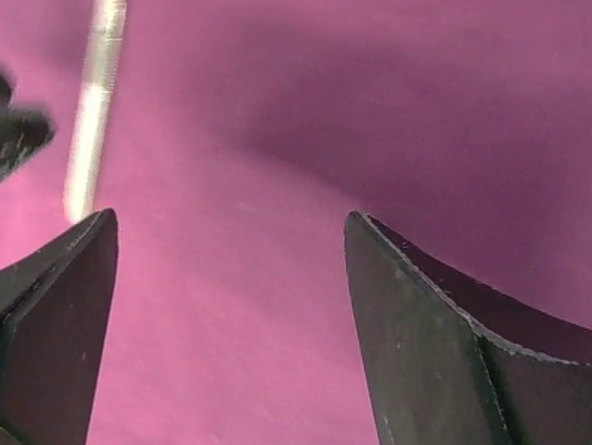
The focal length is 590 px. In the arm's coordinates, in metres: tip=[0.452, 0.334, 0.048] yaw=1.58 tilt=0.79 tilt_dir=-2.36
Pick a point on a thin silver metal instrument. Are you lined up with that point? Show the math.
Thin silver metal instrument: at (99, 75)
Where the gripper would land if it went straight down: (283, 193)
Offset right in the image ≈ -0.073 m
Offset up in the image ≈ 0.026 m
Image right, in the arm's axes = (cos(yaw), sin(yaw)) = (cos(1.58), sin(1.58)) = (-0.009, 1.000)
Image up, in the arm's axes = (-sin(yaw), cos(yaw)) = (-1.000, -0.009)
Move = offset right × image right + offset up × image up = -0.073 × (-0.009, 1.000) + 0.026 × (-1.000, -0.009) = (-0.025, -0.073) m
Goal = tip + move = (0.452, 0.334) + (-0.025, -0.073) = (0.427, 0.261) m
Distance to move = √((-0.025)² + (-0.073)²) = 0.077 m
Lined up (within 0.02 m)? 0.077 ≥ 0.02, so no
